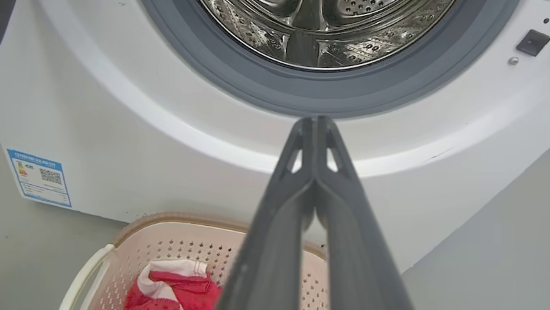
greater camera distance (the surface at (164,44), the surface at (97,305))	The surface at (97,305).
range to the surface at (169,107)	39.3 centimeters.
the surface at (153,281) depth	51.3 centimeters.
